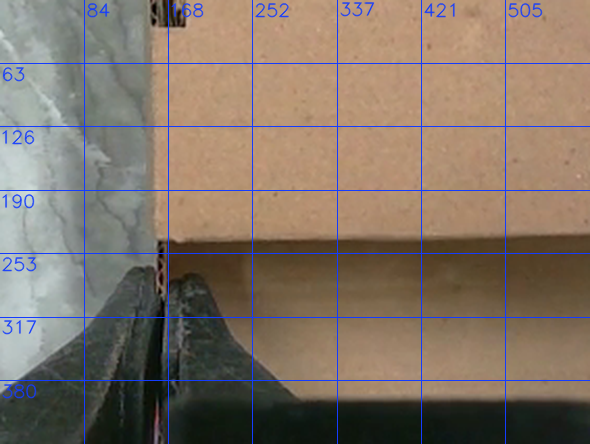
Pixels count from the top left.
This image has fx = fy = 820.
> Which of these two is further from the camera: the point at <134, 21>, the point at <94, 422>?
The point at <134, 21>
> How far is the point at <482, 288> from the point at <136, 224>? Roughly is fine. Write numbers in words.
Seven centimetres
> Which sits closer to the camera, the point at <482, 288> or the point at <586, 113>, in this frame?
The point at <586, 113>
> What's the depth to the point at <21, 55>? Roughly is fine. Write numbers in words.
Sixteen centimetres
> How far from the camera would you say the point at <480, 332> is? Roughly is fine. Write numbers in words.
Eighteen centimetres
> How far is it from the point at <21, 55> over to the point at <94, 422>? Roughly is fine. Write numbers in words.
Ten centimetres
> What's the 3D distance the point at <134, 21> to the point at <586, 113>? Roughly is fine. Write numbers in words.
Nine centimetres
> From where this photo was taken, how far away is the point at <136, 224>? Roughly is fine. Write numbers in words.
Seventeen centimetres
